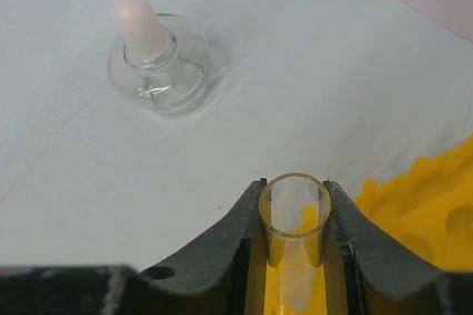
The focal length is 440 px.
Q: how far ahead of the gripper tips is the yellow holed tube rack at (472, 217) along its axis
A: 3.0cm
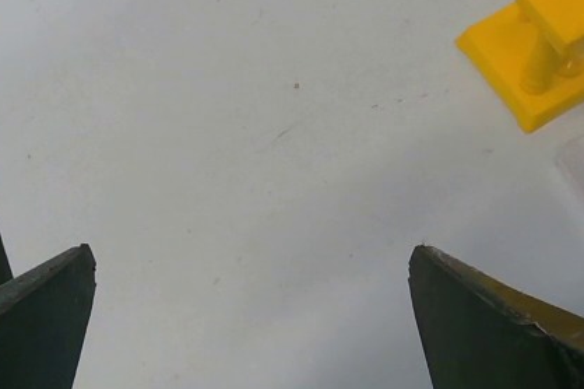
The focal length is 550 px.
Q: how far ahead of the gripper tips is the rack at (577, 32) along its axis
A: 13.4cm
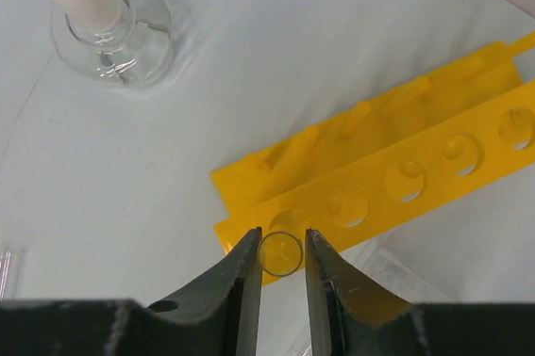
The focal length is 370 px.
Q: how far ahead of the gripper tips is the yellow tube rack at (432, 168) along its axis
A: 4.7cm
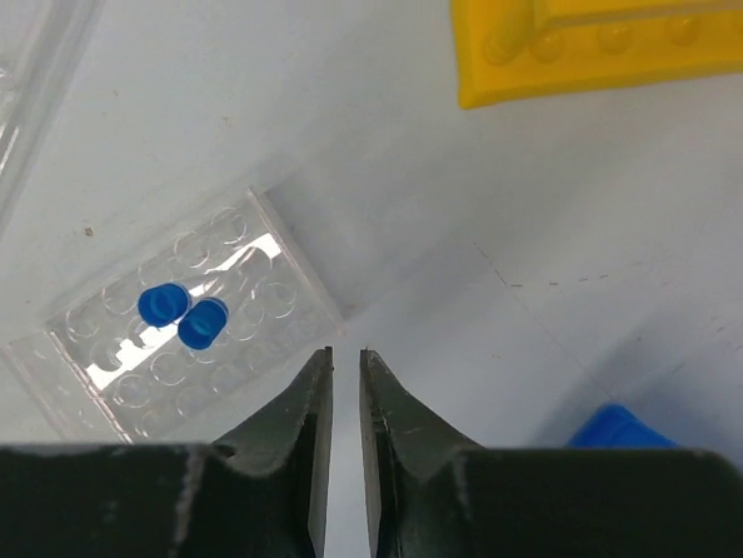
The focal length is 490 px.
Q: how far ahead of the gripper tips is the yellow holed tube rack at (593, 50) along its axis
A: 14.8cm
